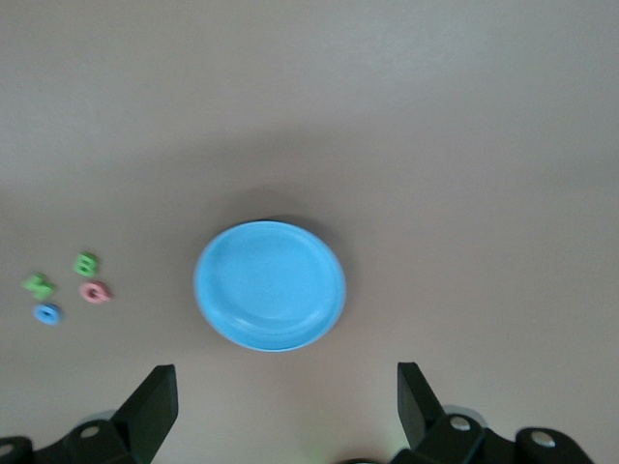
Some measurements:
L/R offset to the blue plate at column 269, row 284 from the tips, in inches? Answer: left by 1.8 in
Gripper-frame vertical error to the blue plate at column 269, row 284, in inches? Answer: down by 2.1 in
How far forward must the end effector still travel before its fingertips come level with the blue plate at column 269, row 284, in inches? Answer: 14.0 in
